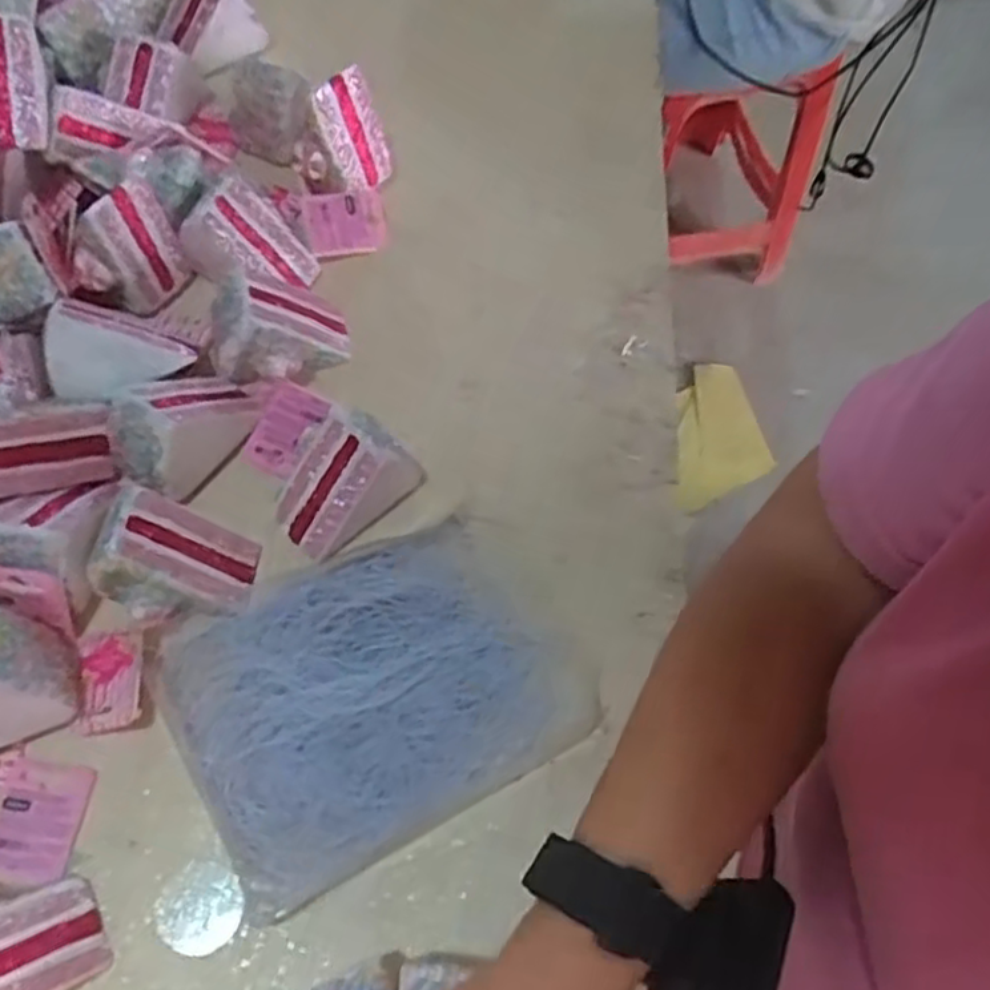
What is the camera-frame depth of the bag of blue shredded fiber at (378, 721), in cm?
52.6
